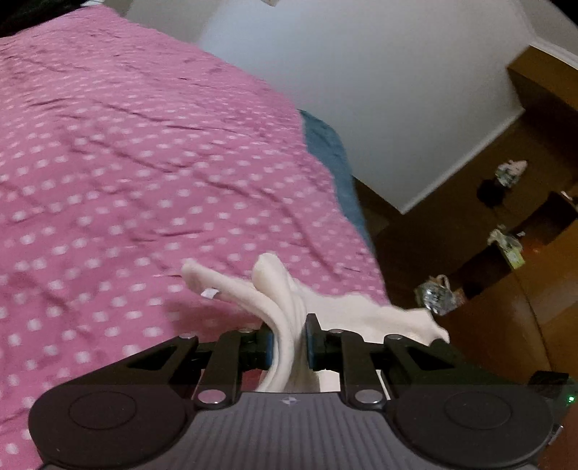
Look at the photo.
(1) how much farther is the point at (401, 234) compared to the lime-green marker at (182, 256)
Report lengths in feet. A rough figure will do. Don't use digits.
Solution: not in frame
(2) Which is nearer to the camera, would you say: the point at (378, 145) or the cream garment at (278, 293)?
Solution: the cream garment at (278, 293)
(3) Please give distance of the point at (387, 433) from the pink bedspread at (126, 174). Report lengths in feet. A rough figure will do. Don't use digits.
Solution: one foot
